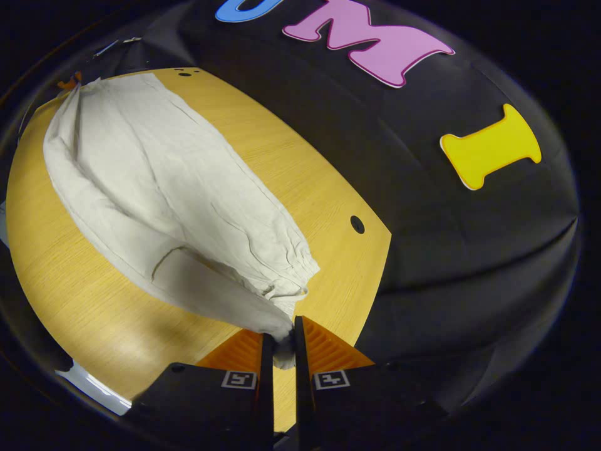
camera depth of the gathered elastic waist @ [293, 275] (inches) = 11.3
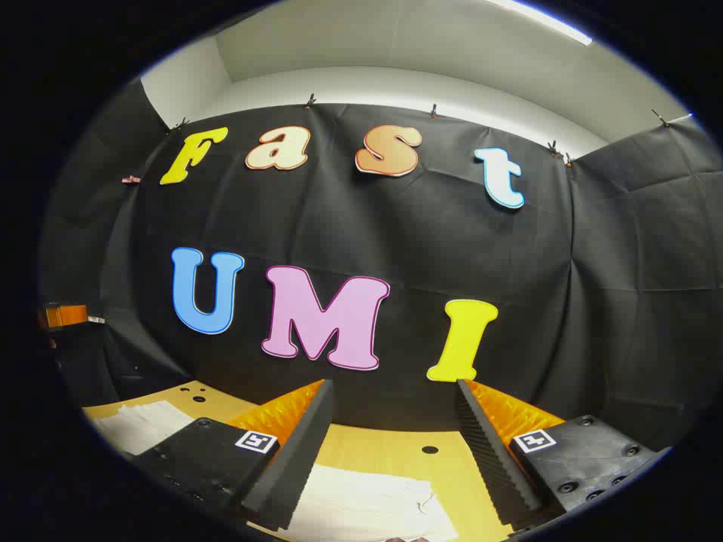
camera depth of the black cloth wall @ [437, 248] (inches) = 25.9
